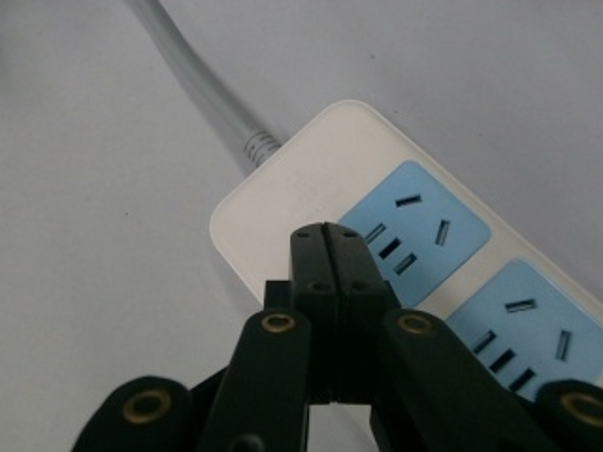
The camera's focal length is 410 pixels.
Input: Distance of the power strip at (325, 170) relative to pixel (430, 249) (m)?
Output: 0.041 metres
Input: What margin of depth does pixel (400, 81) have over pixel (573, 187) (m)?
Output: 0.023 metres
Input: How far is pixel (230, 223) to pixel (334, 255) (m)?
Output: 0.060 metres
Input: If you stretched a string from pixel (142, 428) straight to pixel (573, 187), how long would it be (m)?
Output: 0.154 metres
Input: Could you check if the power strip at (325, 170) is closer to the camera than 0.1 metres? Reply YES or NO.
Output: NO
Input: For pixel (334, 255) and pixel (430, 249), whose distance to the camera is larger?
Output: Pixel (430, 249)
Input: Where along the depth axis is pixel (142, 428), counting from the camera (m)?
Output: 0.050 metres
